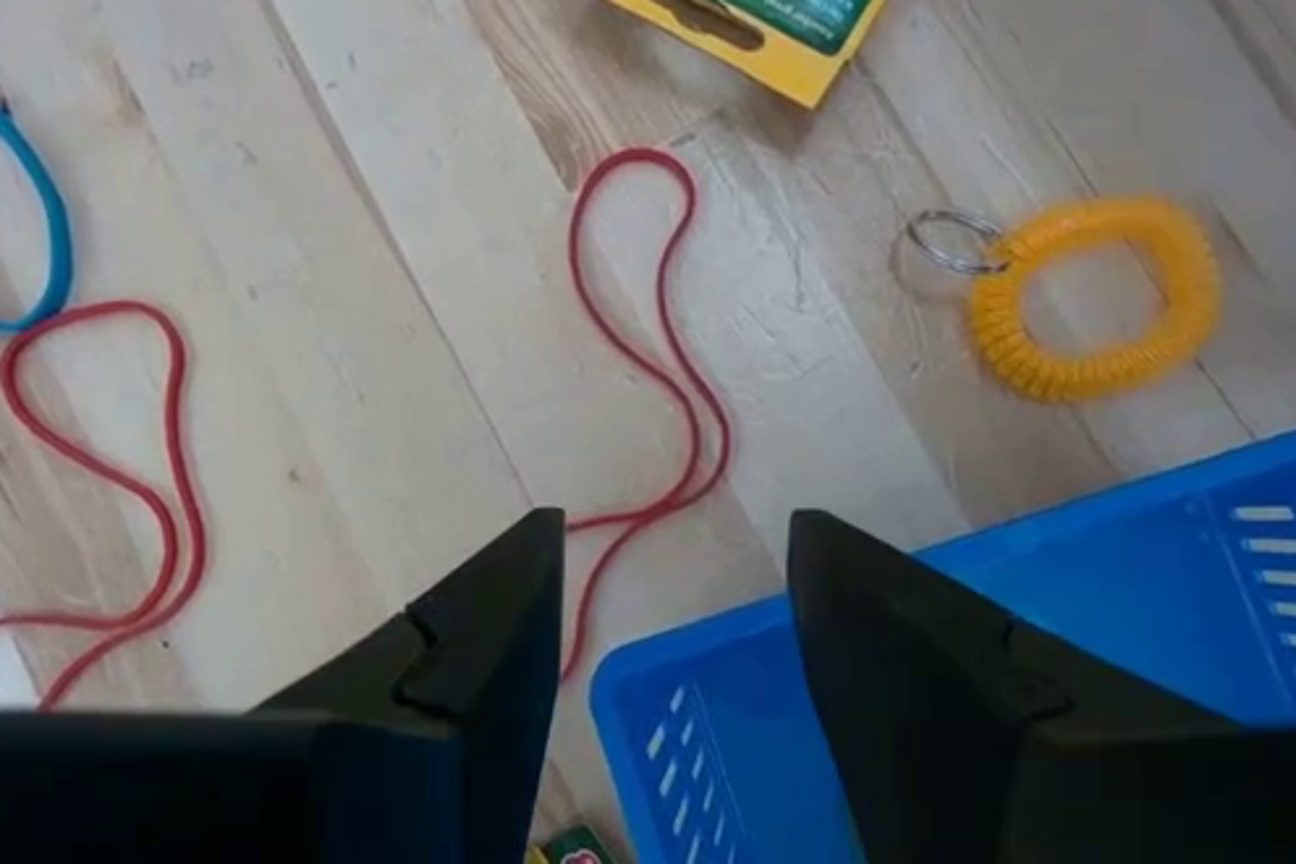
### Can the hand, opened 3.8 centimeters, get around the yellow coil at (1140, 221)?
no

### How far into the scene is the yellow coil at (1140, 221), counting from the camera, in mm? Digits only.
196

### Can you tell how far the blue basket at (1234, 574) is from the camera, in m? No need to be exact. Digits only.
0.19

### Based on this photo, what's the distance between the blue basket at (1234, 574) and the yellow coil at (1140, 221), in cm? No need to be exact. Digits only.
8

